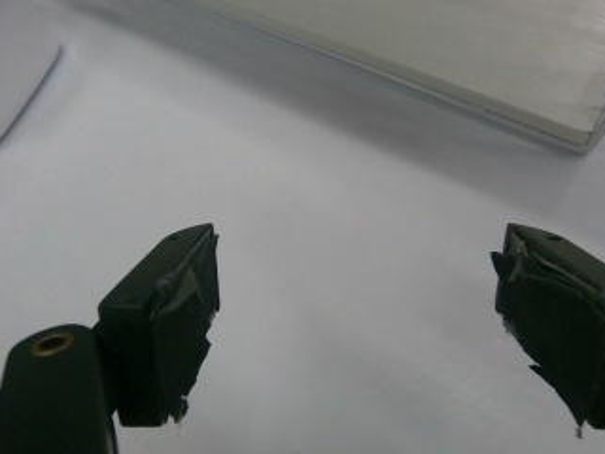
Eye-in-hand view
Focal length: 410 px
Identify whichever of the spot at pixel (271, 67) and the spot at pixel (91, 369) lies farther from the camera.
spot at pixel (271, 67)

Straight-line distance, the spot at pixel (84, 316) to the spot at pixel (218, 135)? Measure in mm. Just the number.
123

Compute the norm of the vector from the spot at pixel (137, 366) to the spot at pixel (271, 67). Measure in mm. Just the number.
236

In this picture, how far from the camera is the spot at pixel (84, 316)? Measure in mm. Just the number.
213

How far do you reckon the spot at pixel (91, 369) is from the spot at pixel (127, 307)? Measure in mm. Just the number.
10

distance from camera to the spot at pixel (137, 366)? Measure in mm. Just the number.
69

